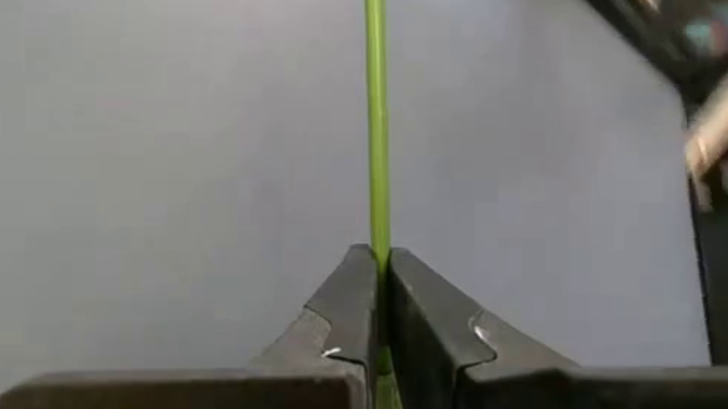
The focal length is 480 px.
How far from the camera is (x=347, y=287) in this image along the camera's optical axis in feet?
0.273

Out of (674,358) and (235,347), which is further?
(674,358)

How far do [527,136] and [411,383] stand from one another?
11.65 inches

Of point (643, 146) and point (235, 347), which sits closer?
point (235, 347)

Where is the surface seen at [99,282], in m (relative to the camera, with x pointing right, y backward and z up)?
(-0.092, -0.162, -0.027)

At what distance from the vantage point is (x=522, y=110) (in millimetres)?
353

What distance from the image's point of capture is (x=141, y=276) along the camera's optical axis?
0.170 metres

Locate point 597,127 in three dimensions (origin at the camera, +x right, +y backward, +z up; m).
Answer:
(0.196, -0.412, 0.065)

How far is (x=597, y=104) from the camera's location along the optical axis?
16.79 inches

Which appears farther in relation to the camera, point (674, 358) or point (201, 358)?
point (674, 358)

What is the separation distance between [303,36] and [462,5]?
0.158 metres

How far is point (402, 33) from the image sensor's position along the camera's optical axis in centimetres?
30.3

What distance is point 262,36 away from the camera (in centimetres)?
23.8

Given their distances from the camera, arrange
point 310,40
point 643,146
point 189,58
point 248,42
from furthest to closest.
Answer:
point 643,146, point 310,40, point 248,42, point 189,58

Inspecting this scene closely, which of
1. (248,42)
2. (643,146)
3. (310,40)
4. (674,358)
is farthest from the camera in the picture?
(643,146)

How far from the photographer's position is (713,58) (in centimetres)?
51.9

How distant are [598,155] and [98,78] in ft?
1.201

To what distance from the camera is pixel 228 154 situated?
0.206 meters

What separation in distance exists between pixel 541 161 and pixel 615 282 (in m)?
0.100

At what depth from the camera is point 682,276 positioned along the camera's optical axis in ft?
1.345

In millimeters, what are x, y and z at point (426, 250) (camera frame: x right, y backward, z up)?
(32, -255, -24)

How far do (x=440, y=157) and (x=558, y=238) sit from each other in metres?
0.107

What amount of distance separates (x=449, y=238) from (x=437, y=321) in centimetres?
20.0
